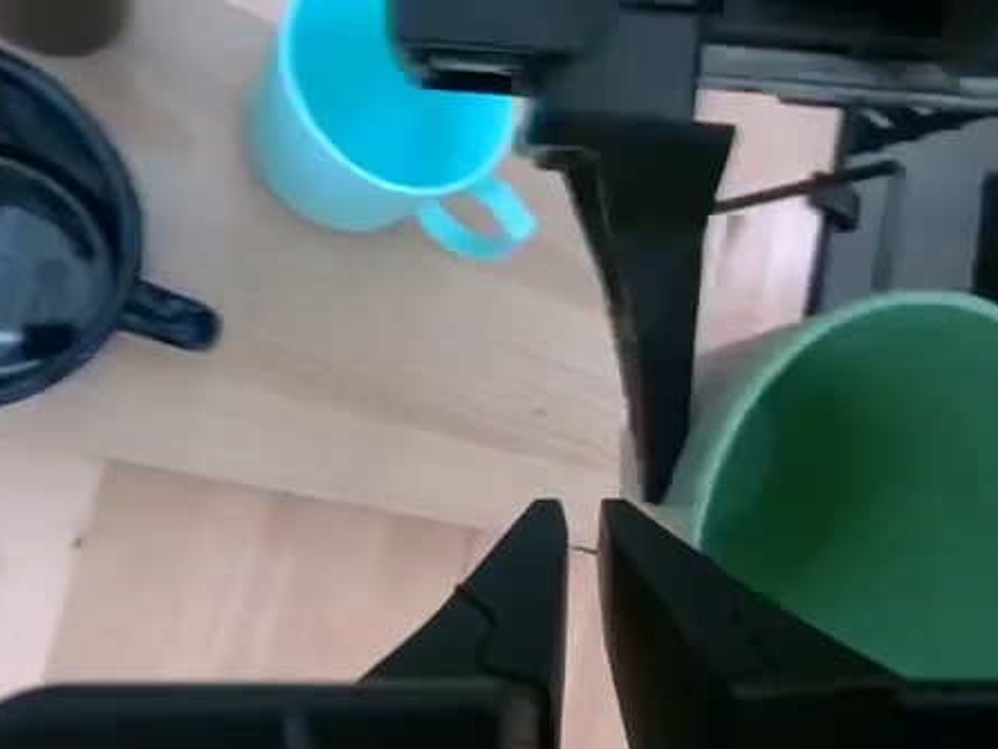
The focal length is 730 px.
- Quick check: is the green cup seen at (898, 489) within 20 cm of the fingertips on the gripper, as the crow flies? (Y/N)
- Y
- which way sideways does the bright blue mug seen at (373, 144) need to go in the picture to line up with the gripper?
- Right
- The green cup seen at (898, 489) is fixed. To meet it, should the handle seen at (474, 245) go farther from the camera or closer to the camera? Reply with one of those two words.
- Closer
- Toward which side edge of the image should the handle seen at (474, 245) be moved to line up with the gripper?
- Right
- vertically in the picture, does the bright blue mug seen at (373, 144) go down or up to reach the green cup seen at (898, 489)?
- Down
- In the picture, does the path from the handle seen at (474, 245) to the green cup seen at (898, 489) go down or up?
- Down
